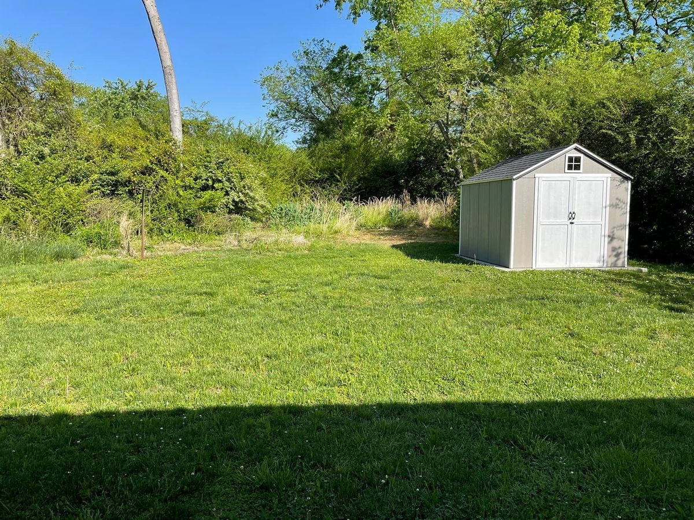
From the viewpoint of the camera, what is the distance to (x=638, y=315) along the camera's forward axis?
5.55 metres

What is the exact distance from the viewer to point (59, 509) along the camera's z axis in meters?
2.20

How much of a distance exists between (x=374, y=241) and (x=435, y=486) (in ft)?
37.5

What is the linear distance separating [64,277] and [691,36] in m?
15.7

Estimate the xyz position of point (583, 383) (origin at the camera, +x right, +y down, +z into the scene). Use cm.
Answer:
(182, 95, 361)

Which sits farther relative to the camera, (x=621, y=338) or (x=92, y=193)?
(x=92, y=193)

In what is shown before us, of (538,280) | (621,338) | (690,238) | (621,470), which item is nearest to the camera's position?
(621,470)

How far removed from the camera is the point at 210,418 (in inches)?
121

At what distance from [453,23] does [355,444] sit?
21.5 metres

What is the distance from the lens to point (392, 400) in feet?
11.0

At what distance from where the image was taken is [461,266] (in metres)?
9.38

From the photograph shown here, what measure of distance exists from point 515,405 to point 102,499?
2544 millimetres

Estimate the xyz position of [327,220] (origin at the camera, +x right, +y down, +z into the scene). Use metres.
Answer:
(-0.66, -1.31, 15.52)

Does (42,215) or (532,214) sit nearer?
(532,214)

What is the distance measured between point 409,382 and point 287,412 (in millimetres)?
1021

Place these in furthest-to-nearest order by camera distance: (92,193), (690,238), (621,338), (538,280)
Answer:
(92,193) → (690,238) → (538,280) → (621,338)

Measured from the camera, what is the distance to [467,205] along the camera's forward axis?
11.1 m

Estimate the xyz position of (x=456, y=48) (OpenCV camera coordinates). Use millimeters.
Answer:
(4518, -8760, 19438)

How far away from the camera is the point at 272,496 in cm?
231

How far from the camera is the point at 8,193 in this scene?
1080cm

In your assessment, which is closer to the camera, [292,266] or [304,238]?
[292,266]

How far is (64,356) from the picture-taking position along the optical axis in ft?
13.7

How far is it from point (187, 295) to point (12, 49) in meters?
12.4
